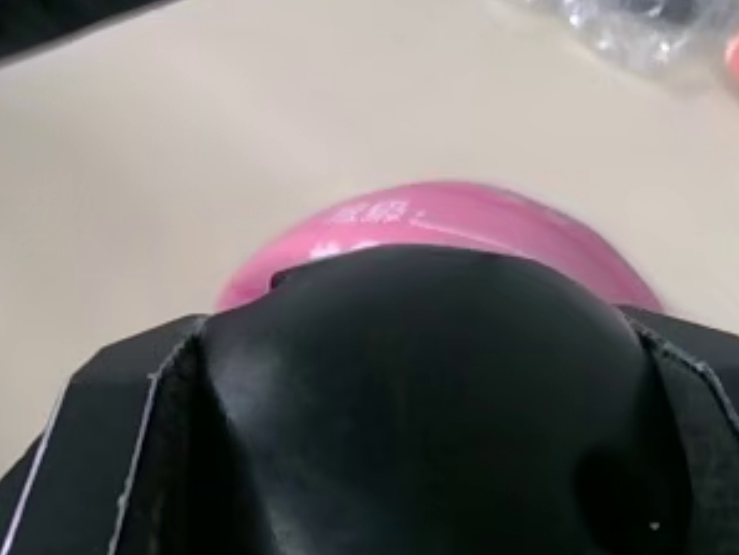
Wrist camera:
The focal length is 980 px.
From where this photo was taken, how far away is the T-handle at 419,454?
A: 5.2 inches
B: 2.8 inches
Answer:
B
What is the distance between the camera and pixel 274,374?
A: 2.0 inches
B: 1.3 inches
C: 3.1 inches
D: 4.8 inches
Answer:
C
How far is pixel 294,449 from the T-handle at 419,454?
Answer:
0.4 inches
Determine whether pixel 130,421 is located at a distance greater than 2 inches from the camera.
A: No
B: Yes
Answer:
B
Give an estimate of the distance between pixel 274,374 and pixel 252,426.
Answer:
0.2 inches
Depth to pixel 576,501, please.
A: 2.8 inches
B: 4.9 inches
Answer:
A
